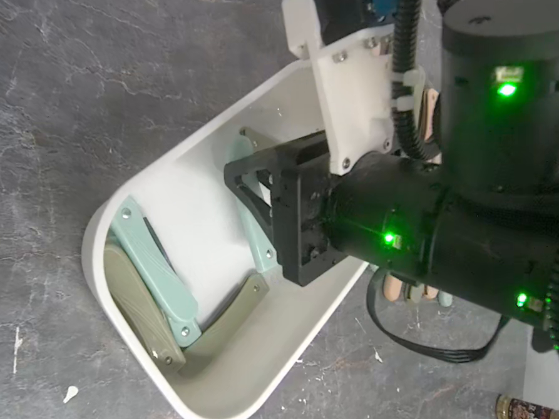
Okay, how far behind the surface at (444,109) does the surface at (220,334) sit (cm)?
The surface at (220,334) sits 16.1 cm further back.
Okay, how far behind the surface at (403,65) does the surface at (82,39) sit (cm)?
The surface at (82,39) sits 8.0 cm further back.
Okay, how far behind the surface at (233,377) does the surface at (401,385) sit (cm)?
The surface at (401,385) sits 20.4 cm further back.
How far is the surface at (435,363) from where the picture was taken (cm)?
The camera is 55.1 cm from the surface at (435,363).
